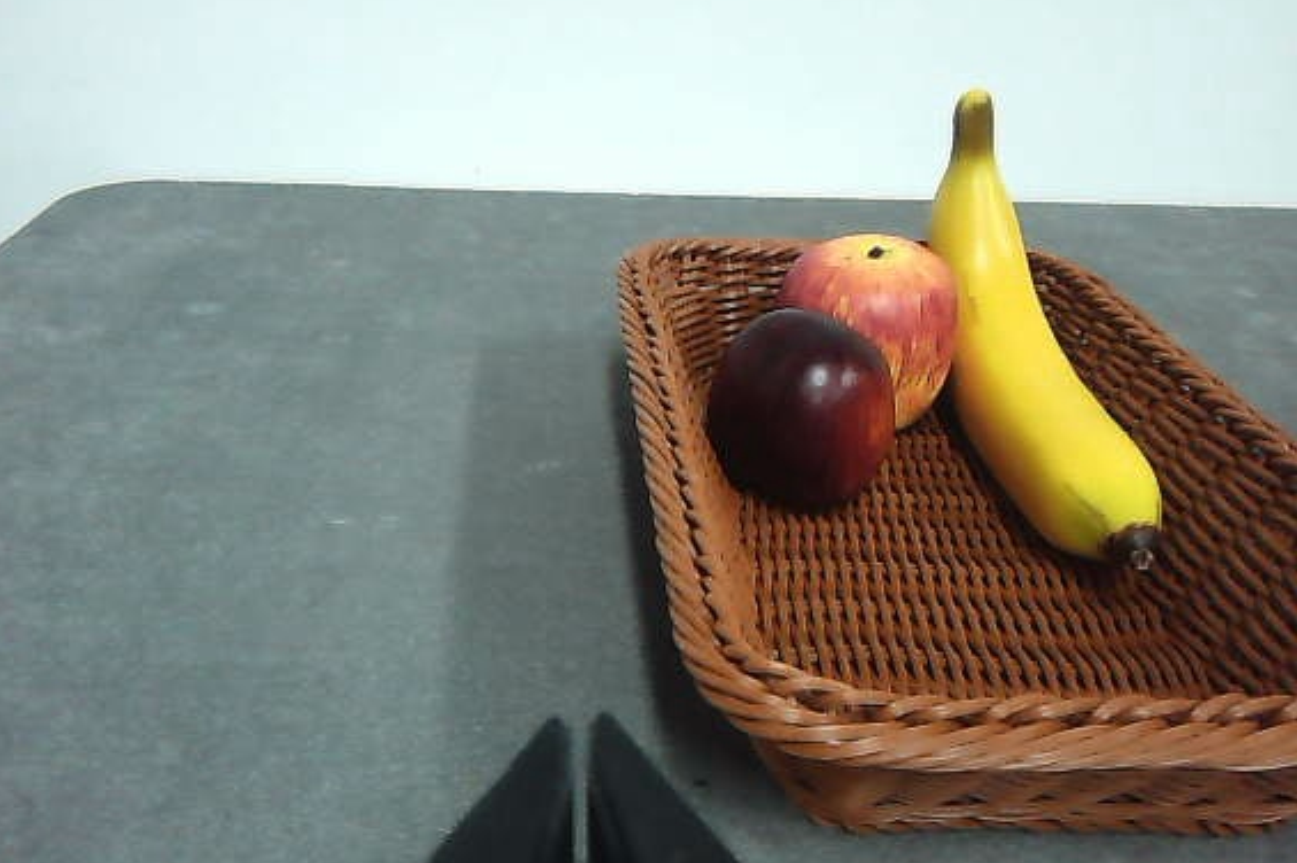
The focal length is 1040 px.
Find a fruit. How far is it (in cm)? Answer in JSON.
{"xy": [878, 283], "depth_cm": 37.2}
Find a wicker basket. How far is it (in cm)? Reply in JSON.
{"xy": [923, 666], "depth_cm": 29.7}
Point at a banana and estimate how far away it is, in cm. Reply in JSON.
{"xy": [1082, 483], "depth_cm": 32.1}
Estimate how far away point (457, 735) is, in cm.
28.0
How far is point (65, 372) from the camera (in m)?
0.445
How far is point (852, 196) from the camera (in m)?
0.707
